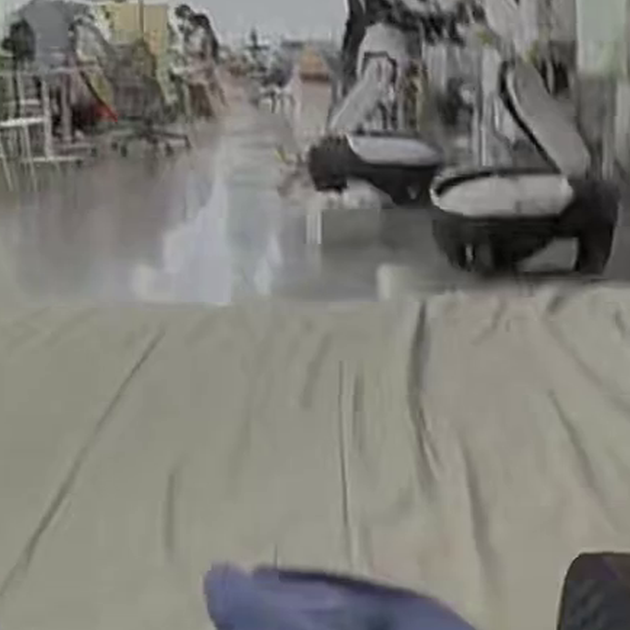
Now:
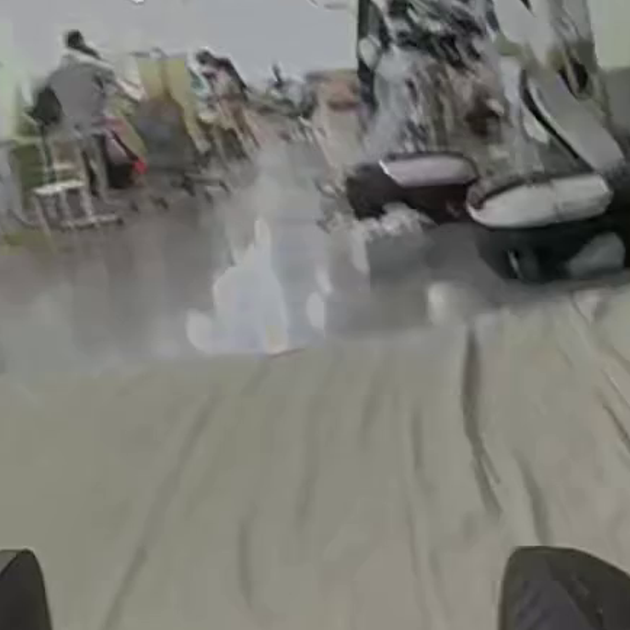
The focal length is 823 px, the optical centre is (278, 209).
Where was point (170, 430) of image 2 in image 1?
[108, 371]
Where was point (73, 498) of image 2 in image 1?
[0, 431]
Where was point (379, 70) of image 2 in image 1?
[360, 44]
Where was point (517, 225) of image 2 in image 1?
[476, 215]
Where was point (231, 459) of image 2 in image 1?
[167, 407]
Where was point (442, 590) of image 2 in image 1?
[370, 563]
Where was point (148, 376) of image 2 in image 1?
[91, 316]
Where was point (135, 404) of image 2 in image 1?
[75, 341]
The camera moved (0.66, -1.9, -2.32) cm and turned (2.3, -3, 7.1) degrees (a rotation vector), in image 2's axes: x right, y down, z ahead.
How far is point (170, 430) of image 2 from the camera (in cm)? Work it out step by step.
Match in image 1: (108, 371)
Lens distortion: small
With the camera's turn undone = (108, 371) rotated by (-2.3, 3, -7.1) degrees = (174, 421)
Disparity in y = 421 − 430 = -9 px, too small to triangulate
Depth by eye ≈ 101.2 cm
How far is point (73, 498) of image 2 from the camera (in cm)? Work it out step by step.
Match in image 1: (0, 431)
Lens distortion: too large to triangulate
Depth by eye ≈ 85.1 cm
